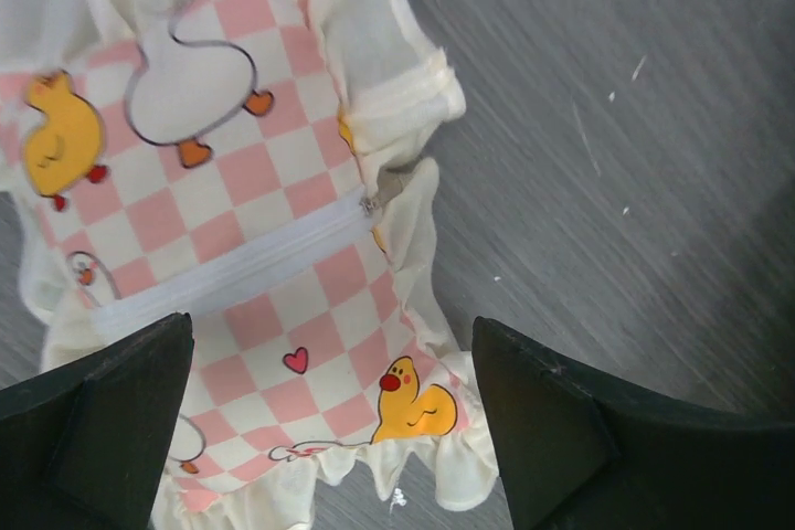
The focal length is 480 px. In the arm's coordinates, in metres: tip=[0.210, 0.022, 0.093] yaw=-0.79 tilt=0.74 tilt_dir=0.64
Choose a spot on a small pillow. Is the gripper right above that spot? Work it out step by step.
Small pillow: pixel (236, 221)
Where the gripper would land: (328, 321)
Gap right in the picture ≈ -0.028 m
Gap up in the picture ≈ 0.033 m
Picture right, in the arm's axes = (cos(yaw), sin(yaw)) = (cos(-0.79), sin(-0.79)) = (0.704, -0.710)
Picture up, in the arm's axes = (-sin(yaw), cos(yaw)) = (0.710, 0.704)
Move = gap right * picture right + gap up * picture up = -0.028 * (0.704, -0.710) + 0.033 * (0.710, 0.704) = (0.004, 0.043) m
Goal = tip + move = (0.210, 0.022) + (0.004, 0.043) = (0.214, 0.065) m
Distance to move = sqrt(0.004^2 + 0.043^2) = 0.043 m
Lined up (within 0.02 m)? 0.043 >= 0.02, so no
